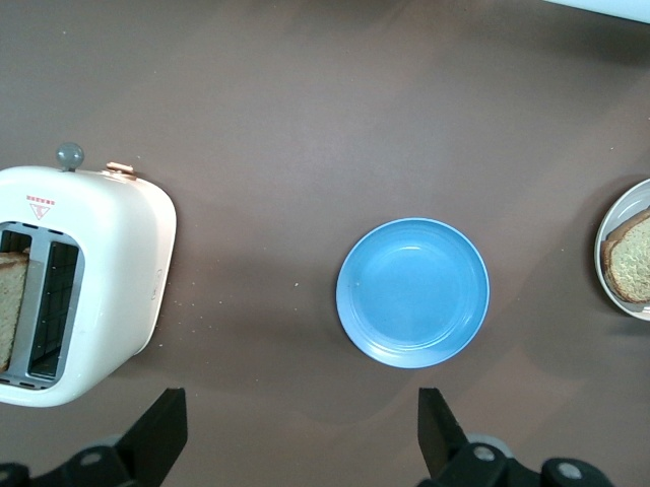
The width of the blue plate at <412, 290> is 20.1 centimeters.
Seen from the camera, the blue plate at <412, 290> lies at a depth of 52.9 centimeters.
